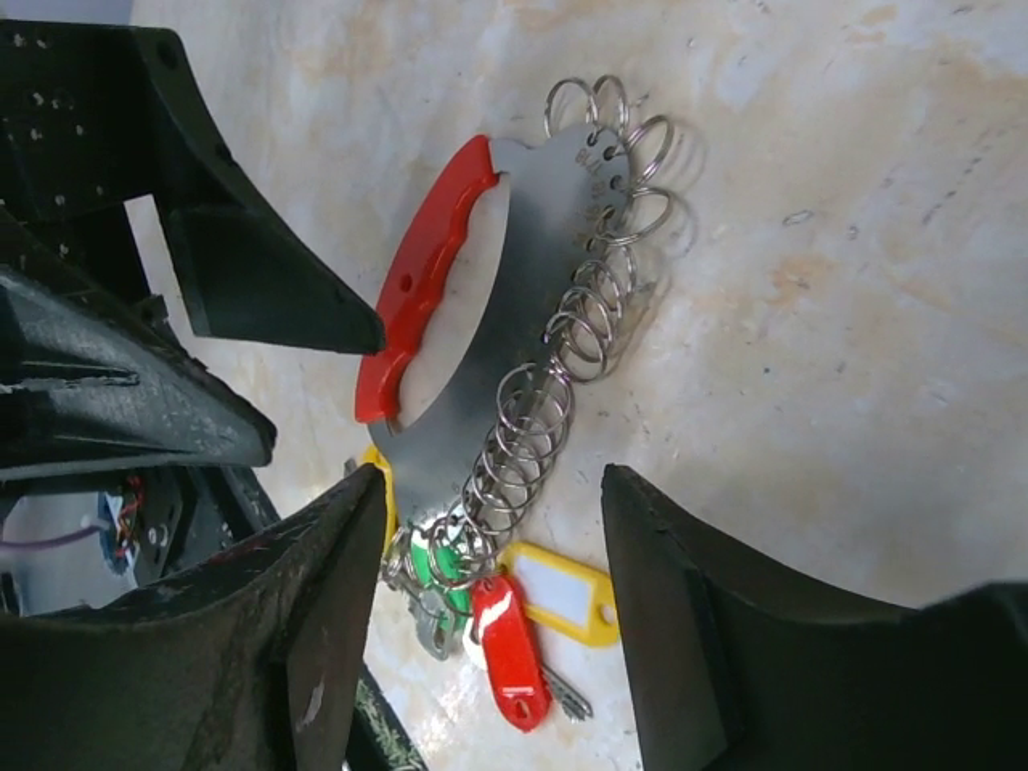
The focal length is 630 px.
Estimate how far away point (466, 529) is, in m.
0.21
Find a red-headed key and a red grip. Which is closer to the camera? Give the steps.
Red-headed key: pixel (522, 697), depth ≈ 19.3 cm
Red grip: pixel (437, 233), depth ≈ 22.6 cm
Compare the depths: 19.3 < 22.6
Answer: red-headed key
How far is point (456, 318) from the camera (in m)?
0.23
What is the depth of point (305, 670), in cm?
8.7
